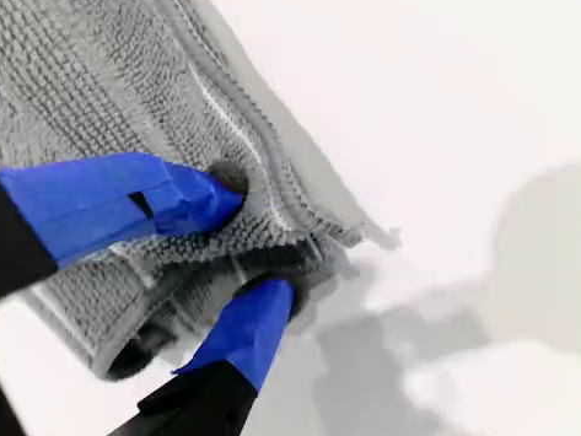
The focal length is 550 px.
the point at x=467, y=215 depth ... 14.7 cm
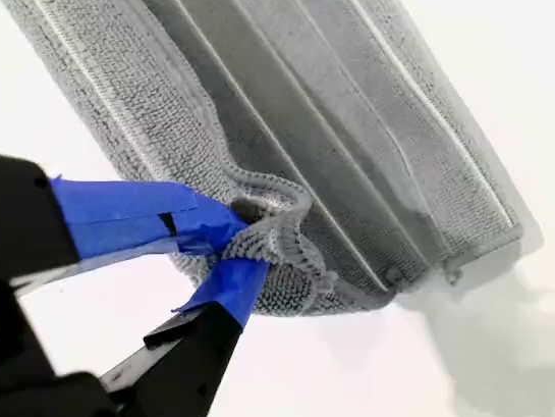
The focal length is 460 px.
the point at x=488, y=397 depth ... 20.3 cm
